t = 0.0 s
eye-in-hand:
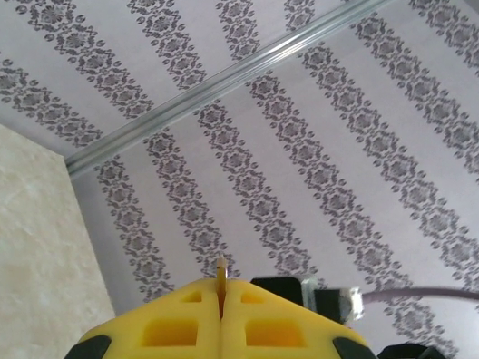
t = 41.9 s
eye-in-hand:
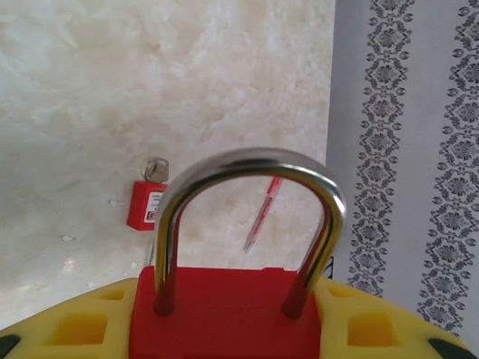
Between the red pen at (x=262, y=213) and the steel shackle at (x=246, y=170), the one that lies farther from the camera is the red pen.
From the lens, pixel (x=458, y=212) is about 60.7 centimetres away.
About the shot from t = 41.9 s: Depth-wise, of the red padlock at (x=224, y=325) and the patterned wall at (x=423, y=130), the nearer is the red padlock.
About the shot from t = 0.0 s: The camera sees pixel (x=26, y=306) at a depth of 45.5 centimetres.
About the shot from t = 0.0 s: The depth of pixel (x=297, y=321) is 7.2 centimetres.
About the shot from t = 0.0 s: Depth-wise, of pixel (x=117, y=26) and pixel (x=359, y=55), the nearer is pixel (x=117, y=26).
